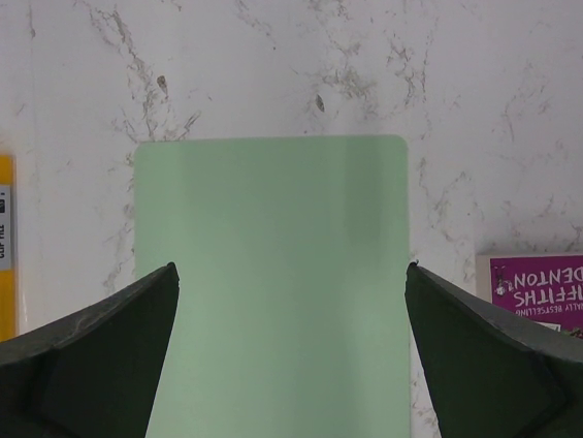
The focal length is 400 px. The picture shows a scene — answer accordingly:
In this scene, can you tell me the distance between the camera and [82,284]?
332 millimetres

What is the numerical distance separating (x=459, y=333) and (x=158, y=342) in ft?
0.297

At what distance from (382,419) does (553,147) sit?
244 mm

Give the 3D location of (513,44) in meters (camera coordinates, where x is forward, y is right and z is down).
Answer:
(0.300, 0.168, -0.131)

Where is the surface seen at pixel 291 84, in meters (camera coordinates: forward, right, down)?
(0.316, 0.000, -0.105)

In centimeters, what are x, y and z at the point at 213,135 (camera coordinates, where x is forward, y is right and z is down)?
(32.2, -6.2, -6.6)

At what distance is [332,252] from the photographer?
1.024 feet

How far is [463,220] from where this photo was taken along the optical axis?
0.994ft

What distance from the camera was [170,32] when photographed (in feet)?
1.066

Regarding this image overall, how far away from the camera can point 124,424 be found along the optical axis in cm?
10.3

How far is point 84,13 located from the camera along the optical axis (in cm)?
33.2

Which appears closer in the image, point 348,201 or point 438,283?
point 438,283

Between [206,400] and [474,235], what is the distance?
0.245 m

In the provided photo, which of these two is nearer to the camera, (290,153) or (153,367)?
(153,367)

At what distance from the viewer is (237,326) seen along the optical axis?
12.55 inches

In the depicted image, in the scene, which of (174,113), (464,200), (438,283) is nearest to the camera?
(438,283)

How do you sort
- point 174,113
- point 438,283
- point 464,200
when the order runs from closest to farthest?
point 438,283, point 464,200, point 174,113

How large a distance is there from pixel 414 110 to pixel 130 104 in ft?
0.742

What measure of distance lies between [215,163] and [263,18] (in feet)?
0.398

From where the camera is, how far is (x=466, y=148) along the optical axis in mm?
303

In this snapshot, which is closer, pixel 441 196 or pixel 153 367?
pixel 153 367

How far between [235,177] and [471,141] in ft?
0.599

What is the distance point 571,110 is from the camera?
0.296 m
